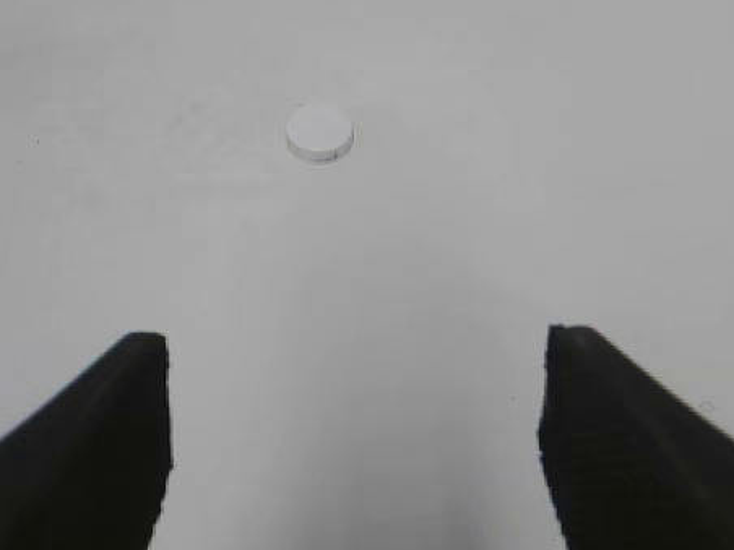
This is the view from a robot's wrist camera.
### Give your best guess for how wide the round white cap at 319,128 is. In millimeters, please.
38

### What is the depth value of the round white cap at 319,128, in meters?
0.473

